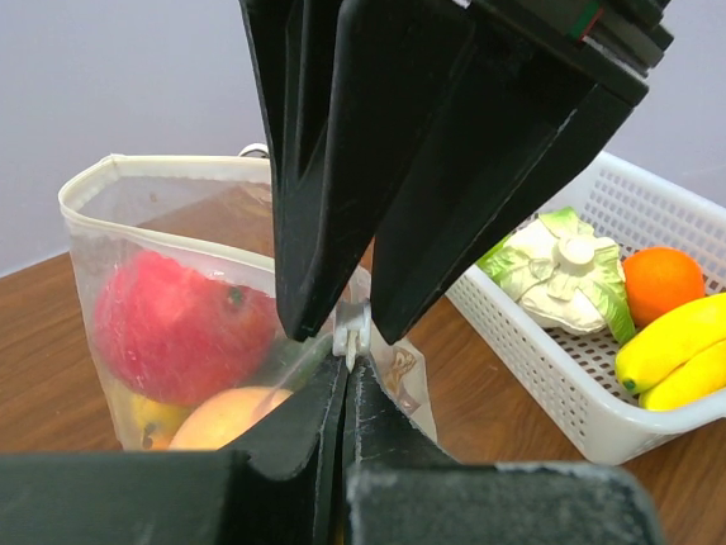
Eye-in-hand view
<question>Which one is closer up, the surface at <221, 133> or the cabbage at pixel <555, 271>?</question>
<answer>the cabbage at pixel <555, 271></answer>
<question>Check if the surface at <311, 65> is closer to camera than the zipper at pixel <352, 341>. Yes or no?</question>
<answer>yes</answer>
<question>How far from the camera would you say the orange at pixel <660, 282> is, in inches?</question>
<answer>approximately 16.4 in</answer>
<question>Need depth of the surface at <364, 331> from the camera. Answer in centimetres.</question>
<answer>approximately 13.7 cm</answer>
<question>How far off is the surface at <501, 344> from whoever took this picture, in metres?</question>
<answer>approximately 0.412 m</answer>
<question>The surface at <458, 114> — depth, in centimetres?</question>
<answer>approximately 12.1 cm</answer>
